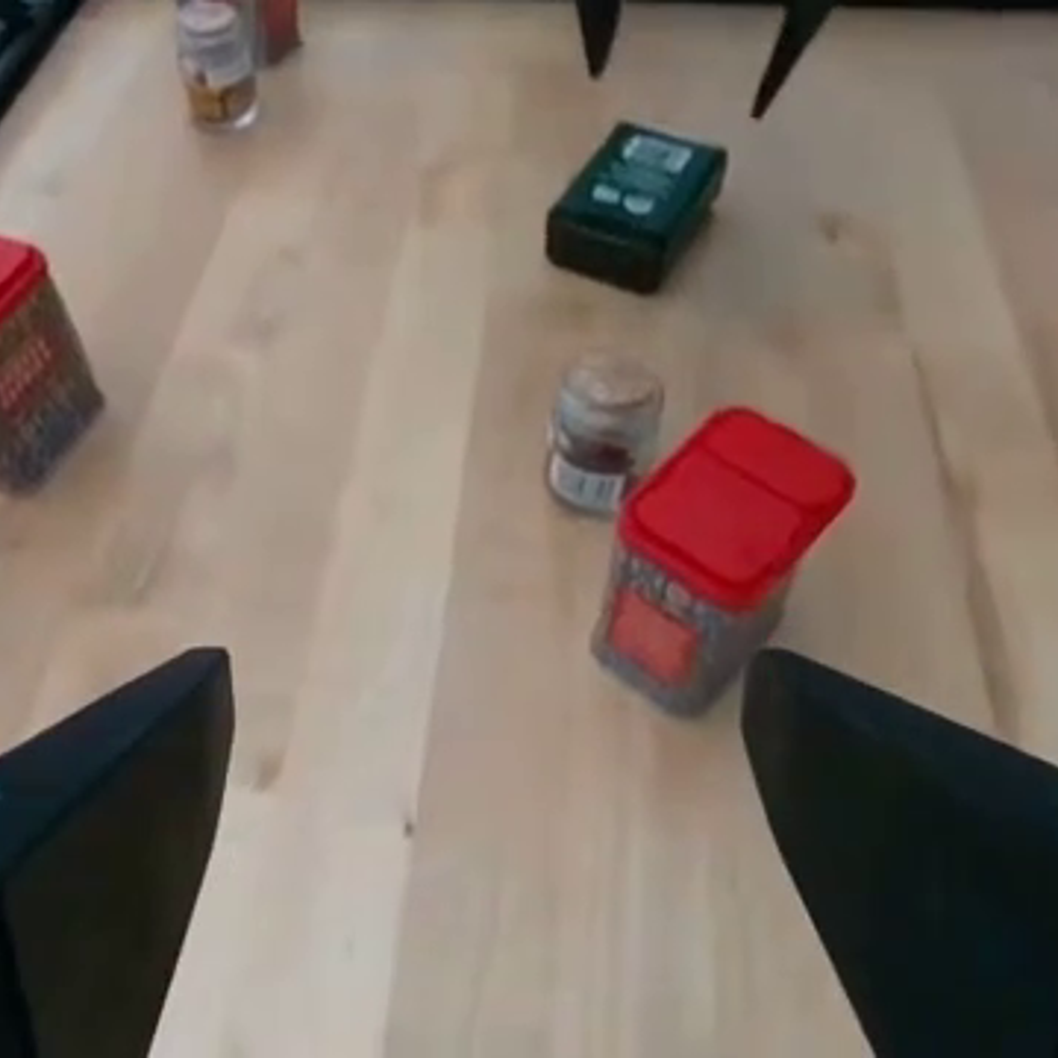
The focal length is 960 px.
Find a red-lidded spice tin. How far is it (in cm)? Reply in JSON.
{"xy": [727, 515], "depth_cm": 27.0}
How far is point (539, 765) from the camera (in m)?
0.32
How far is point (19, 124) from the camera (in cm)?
55.1
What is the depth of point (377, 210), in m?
0.49
